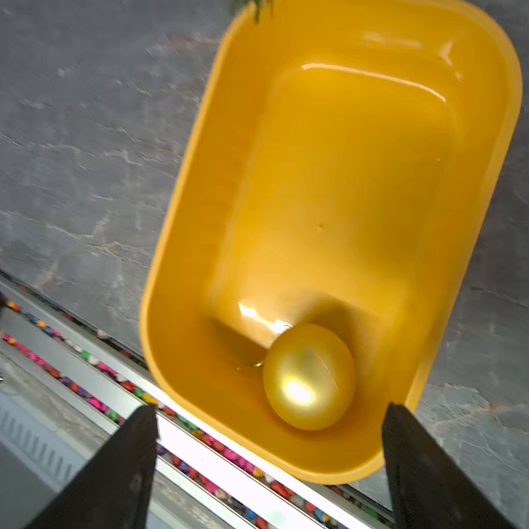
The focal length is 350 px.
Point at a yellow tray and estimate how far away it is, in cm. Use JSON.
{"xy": [177, 230], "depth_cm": 22.2}
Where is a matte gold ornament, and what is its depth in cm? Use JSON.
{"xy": [308, 377], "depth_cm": 20.3}
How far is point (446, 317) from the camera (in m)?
0.170
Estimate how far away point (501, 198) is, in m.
0.222
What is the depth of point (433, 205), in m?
0.229
